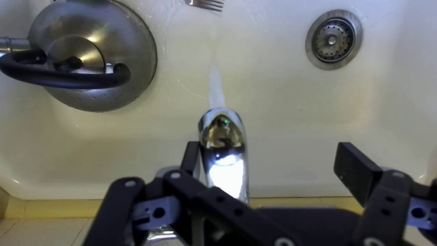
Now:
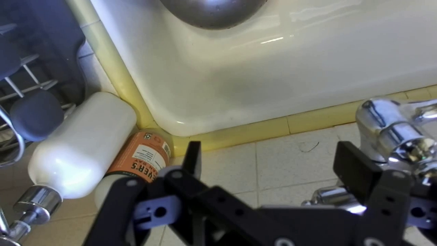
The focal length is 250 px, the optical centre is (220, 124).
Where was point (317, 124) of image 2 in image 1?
hidden
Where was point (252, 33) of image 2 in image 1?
[130, 117]
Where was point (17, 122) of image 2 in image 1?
out of view
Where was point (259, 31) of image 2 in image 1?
[136, 117]
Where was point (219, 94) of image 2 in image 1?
[79, 164]
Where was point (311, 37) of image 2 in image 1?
[177, 133]
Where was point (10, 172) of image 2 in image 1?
out of view
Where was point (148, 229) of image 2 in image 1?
on the gripper
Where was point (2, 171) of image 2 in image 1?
out of view
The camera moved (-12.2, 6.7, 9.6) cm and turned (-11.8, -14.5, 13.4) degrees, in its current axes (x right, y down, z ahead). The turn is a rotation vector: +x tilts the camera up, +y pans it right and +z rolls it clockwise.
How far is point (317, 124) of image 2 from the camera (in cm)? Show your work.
Match in image 1: hidden, so can't triangulate
Depth ≈ 34.4 cm
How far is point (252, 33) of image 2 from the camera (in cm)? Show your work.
Match in image 1: (130, 117)
Lens distortion: small
Without the rotation = (130, 117) rotated by (11.8, 14.5, -13.4) degrees = (190, 80)
Parallax in x = 190 − 252 = -62 px
Pixels from centre = 190 − 220 = -30 px
Depth = (focal length × move right − pixels from centre × move ahead) / parallax = (250 × (-12.2) − (-30) × 9.6) / (-62) = (-3050 − (-288)) / (-62) = -2762 / (-62) = 44.5 cm
